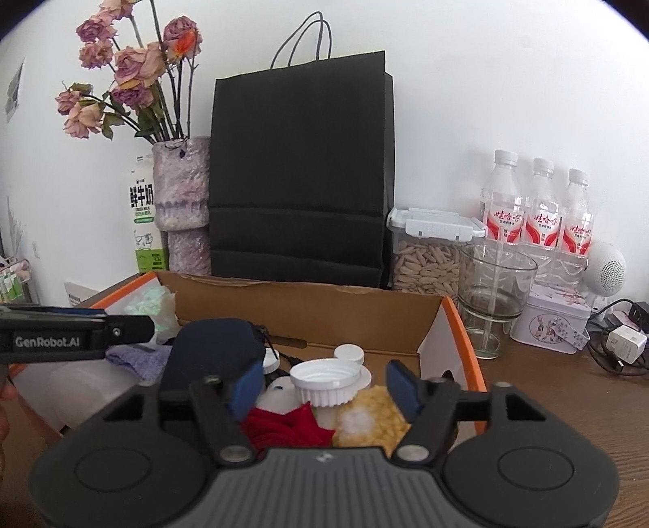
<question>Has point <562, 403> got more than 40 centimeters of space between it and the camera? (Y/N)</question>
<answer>N</answer>
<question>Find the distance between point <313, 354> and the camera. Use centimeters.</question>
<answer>The depth is 30.4 centimeters.</answer>
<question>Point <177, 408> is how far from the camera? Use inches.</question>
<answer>Its depth is about 3.0 inches.</answer>
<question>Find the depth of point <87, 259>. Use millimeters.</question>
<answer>Around 778 millimeters.</answer>
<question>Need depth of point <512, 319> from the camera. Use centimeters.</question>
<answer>Its depth is about 26.9 centimeters.</answer>
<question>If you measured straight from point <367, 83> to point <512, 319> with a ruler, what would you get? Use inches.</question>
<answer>They're about 11.9 inches apart.</answer>
